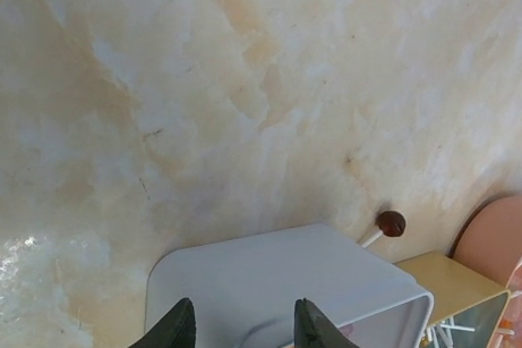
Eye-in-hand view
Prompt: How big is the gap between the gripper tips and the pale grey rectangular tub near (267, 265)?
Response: 44mm

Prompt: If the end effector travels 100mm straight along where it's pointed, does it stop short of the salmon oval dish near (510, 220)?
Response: yes

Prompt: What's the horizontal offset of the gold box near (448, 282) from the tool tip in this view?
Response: right 118mm

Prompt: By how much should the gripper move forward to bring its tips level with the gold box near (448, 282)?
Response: 85mm

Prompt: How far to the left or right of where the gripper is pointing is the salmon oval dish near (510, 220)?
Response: right 167mm

